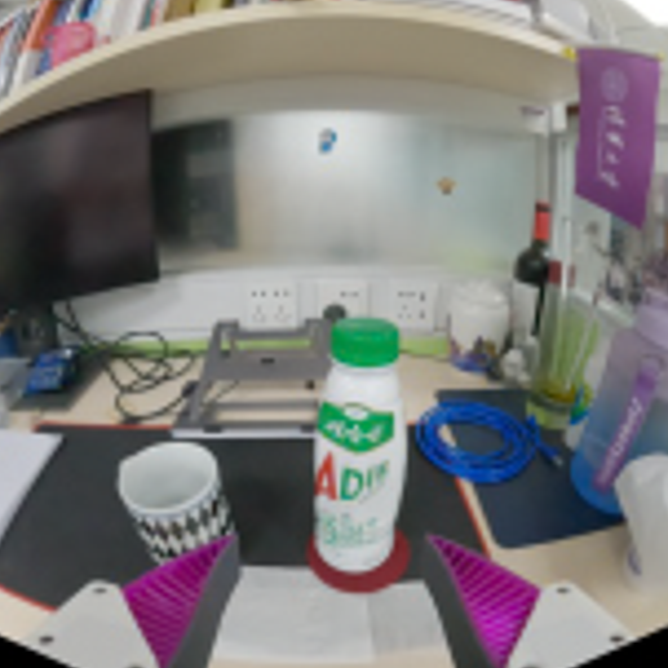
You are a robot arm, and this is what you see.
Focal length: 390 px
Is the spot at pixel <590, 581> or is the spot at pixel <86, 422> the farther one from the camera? The spot at pixel <86, 422>, I'd say.
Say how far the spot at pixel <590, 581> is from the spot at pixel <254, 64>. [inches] ~28.9 in
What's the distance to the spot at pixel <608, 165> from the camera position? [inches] It's 11.8 in away.
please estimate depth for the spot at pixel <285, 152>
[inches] I'd say 23.2 in.
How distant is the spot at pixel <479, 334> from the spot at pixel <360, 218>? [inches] Approximately 10.6 in.
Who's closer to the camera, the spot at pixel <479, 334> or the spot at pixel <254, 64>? That would be the spot at pixel <254, 64>.
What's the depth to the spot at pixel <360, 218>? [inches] 25.0 in from the camera.
